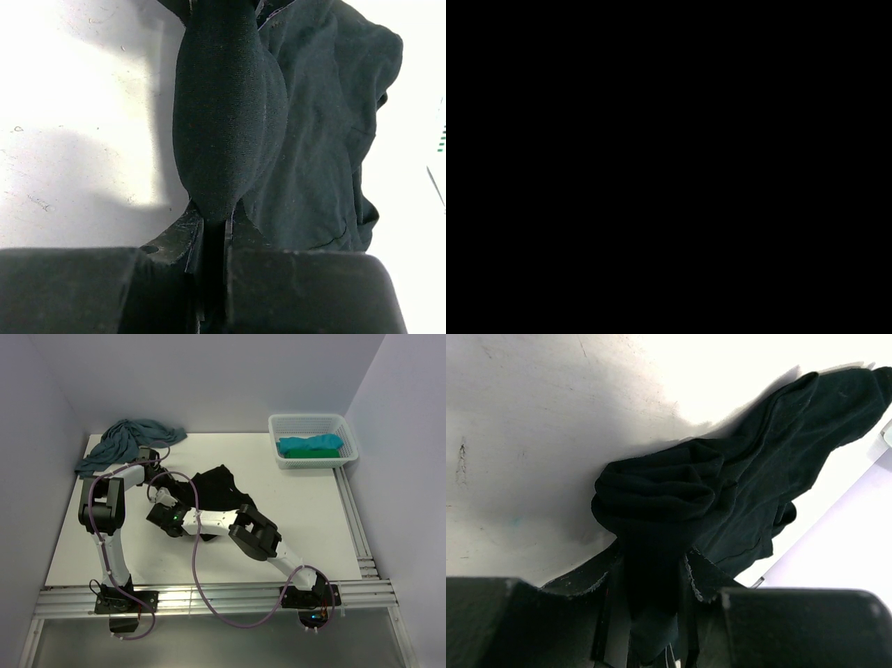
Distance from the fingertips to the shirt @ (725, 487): 0.046 meters.
